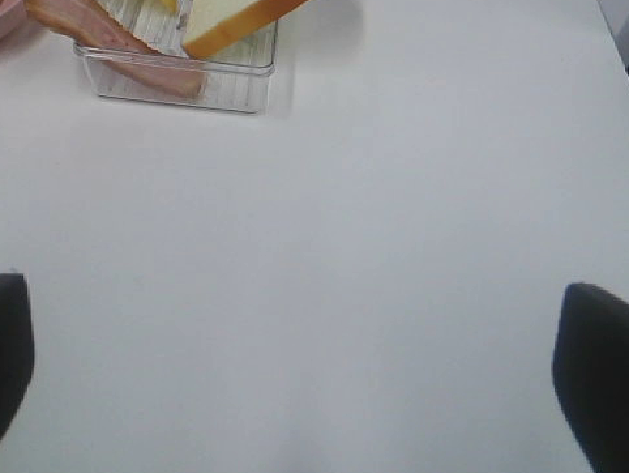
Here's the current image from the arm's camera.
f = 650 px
**Question:** Suppose the reddish-brown bacon strip moved straight down the image without any sideways drift. Would it end up in the right half of the frame?
**Answer:** No.

**Question:** For the reddish-brown bacon strip to be kept by the crop, which half of the frame should be trimmed off, right or left?
**Answer:** Right.

